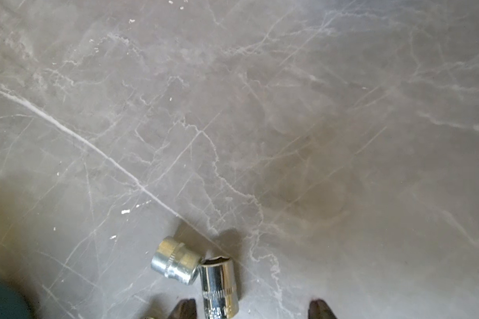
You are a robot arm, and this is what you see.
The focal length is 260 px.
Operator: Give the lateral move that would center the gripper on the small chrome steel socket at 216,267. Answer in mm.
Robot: 14 mm to the left
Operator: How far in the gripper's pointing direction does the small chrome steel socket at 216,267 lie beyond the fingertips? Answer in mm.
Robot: about 34 mm
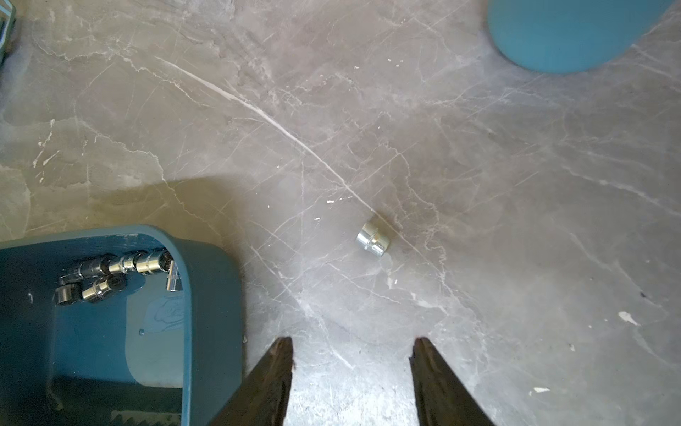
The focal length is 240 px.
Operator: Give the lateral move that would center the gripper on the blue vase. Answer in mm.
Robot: 131 mm to the right
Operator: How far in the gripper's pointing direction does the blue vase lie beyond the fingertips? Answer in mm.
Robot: about 119 mm
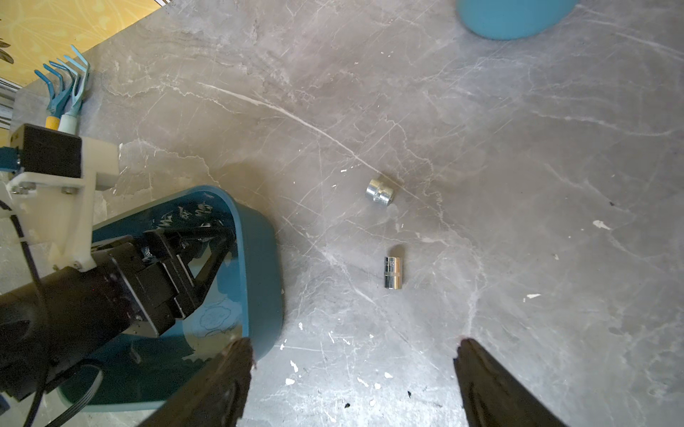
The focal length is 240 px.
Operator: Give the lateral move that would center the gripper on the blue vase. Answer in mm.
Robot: 128 mm to the right
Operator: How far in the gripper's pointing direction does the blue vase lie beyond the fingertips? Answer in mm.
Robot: about 184 mm
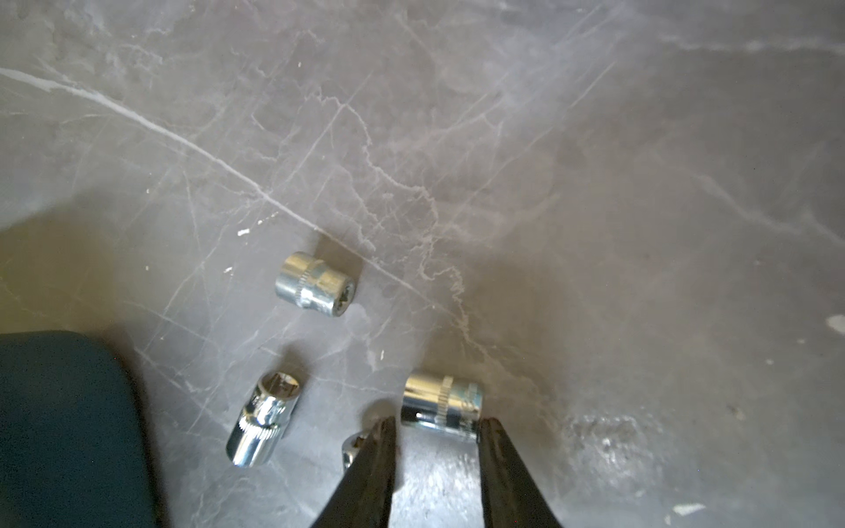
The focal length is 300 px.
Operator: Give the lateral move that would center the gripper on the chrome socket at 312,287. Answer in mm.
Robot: 41 mm to the left
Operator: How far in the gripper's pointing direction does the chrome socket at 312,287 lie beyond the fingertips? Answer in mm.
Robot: about 28 mm
